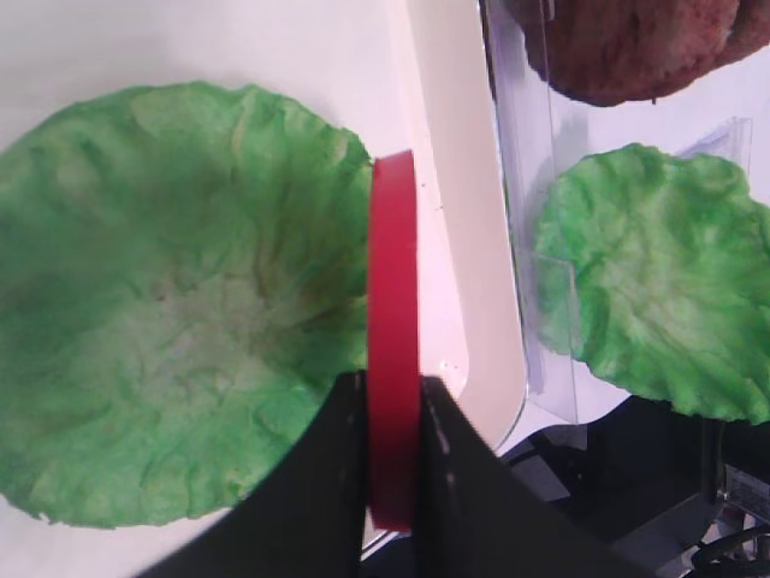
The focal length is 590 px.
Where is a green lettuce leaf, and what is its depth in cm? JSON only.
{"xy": [183, 223], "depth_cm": 14.5}
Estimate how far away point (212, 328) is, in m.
0.159
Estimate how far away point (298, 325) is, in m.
0.174
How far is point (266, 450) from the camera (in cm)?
18.1
